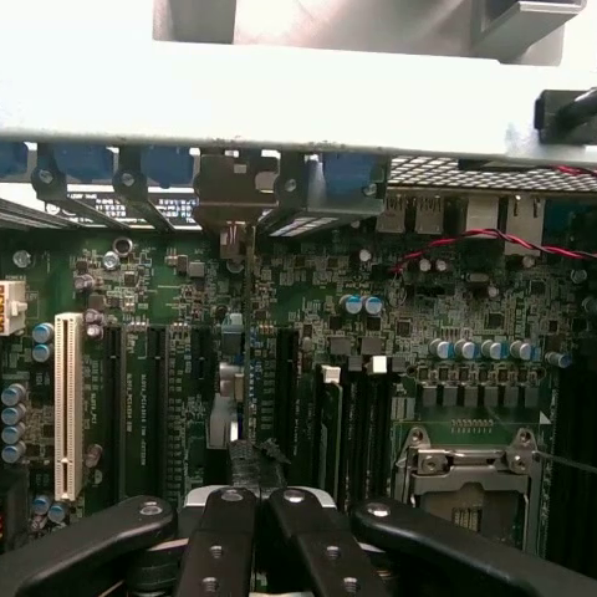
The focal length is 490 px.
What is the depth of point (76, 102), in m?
0.080
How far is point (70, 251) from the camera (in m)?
0.230
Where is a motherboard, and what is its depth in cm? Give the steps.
Position in the image: (387, 366)
Endpoints: (3, 360), (558, 380)
Span in the image = √((558 - 3)² + (380 - 360)²) = 555 px
True span ≈ 27.3 cm
Distance from the camera = focal length · true span / span in the image = 490 · 27.3 / 555 = 24.1 cm
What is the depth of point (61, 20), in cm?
23.8
